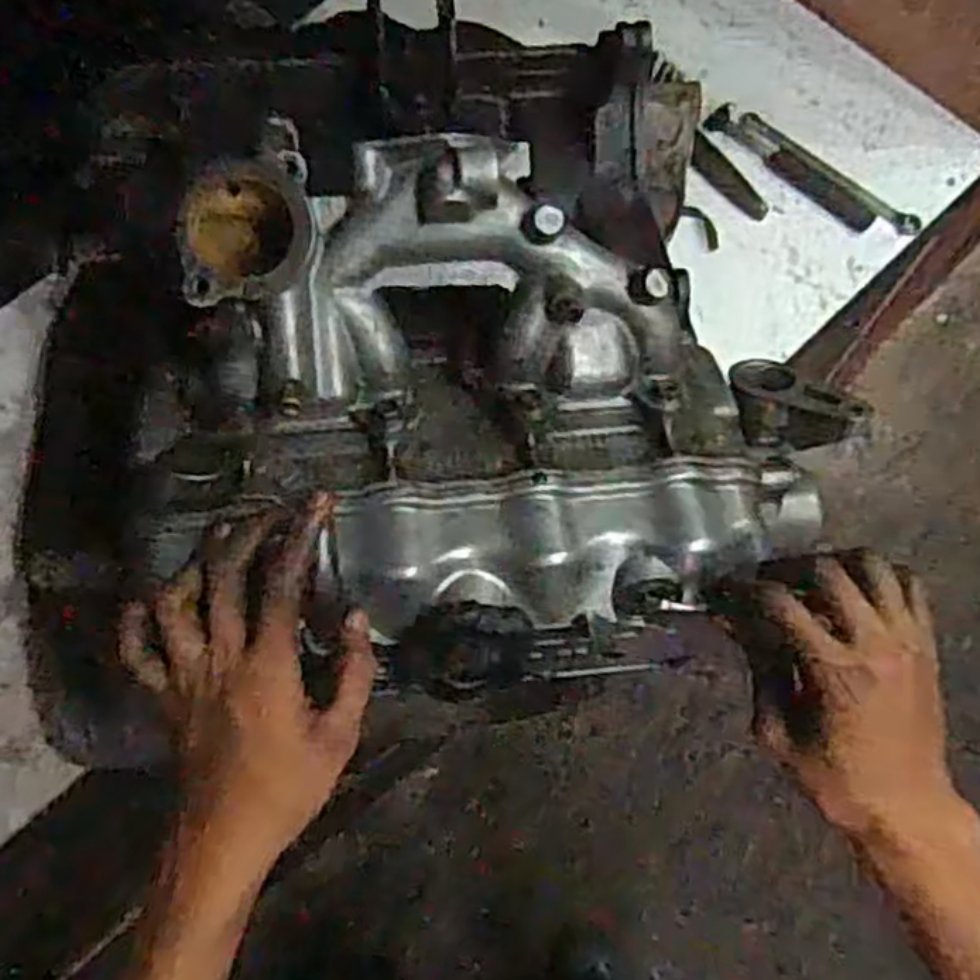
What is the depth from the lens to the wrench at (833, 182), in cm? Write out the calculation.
Opposite edges: (737, 123), (914, 235)
Actual span across the line of sight ≈ 19.0 cm
Span in pixels = √((914 - 737)² + (235 - 123)²) = 209 px
Focal length ≈ 980 px
Depth = focal length × actual span / span in pixels = 980 × 19.0 / 209 = 89.1 cm
